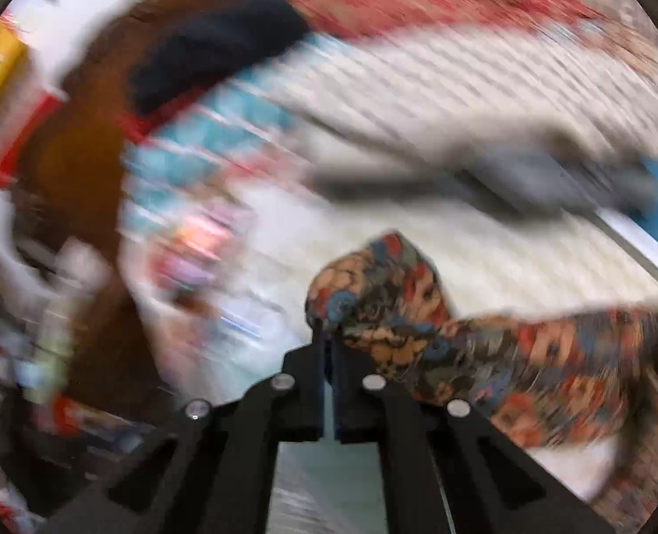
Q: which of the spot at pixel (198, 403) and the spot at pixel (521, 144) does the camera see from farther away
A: spot at pixel (521, 144)
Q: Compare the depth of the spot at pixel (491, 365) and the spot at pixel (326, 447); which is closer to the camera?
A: spot at pixel (491, 365)
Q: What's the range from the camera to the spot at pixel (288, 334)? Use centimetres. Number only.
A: 23.2
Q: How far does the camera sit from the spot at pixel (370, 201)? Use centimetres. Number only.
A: 26.3
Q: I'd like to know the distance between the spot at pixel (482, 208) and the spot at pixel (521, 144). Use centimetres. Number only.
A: 9.0
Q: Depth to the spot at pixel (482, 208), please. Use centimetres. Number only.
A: 21.5
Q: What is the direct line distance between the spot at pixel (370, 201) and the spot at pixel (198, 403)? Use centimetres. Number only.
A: 23.6
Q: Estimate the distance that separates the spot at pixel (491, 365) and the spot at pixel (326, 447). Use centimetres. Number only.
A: 12.8
